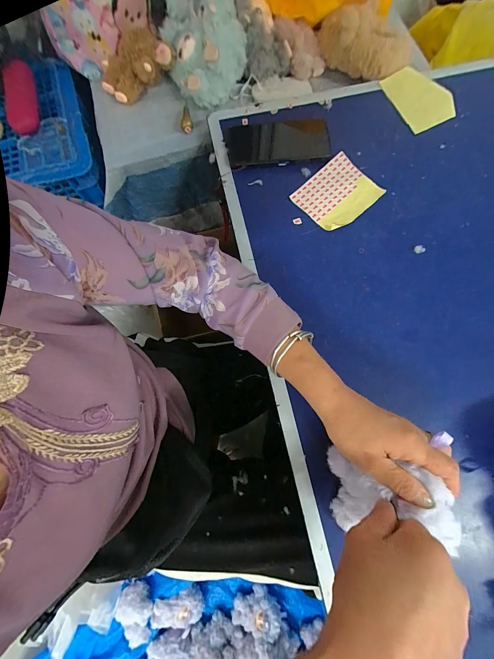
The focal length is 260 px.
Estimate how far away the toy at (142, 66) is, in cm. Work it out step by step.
Edges: (157, 37), (108, 93)
True size ~ 13.2 cm
Size in the image = sqrt((157 - 108)**2 + (93 - 37)**2) = 74 px
Distance from the camera = focal length * true size / size in the image = 260 * 13.2 / 74 = 46.4 cm
